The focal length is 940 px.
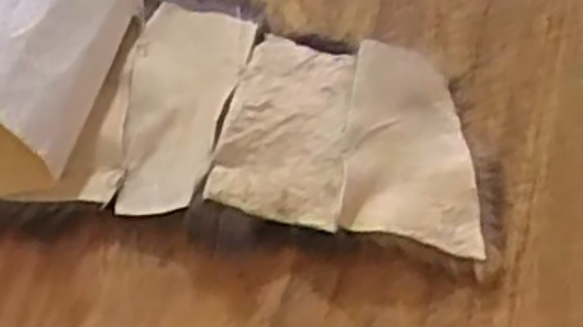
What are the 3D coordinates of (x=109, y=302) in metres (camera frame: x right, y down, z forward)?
(-0.077, 0.059, 0.400)

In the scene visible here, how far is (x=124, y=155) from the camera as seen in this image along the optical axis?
0.420m

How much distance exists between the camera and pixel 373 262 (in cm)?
39.9

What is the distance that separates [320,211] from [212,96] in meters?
0.079

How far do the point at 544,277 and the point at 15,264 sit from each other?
0.745 ft

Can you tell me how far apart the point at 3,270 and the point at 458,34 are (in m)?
0.237

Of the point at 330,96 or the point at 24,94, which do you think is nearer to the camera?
the point at 24,94

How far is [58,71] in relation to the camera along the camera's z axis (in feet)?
1.312

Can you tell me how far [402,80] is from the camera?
1.413ft

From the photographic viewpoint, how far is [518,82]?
17.61 inches

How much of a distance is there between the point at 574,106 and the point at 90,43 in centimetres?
22.5

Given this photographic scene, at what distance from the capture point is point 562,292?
40.0 cm

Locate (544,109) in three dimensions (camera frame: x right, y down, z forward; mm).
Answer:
(118, -25, 441)

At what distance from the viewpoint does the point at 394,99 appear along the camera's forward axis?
1.402 feet

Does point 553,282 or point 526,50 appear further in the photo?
point 526,50

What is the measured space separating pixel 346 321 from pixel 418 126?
0.095 m

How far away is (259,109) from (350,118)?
4.0 centimetres

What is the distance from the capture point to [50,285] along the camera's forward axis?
0.404 metres

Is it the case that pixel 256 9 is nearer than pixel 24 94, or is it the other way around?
pixel 24 94

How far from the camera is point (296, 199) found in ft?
1.313

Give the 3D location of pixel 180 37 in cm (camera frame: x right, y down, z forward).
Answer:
(-5.2, -6.0, 44.3)
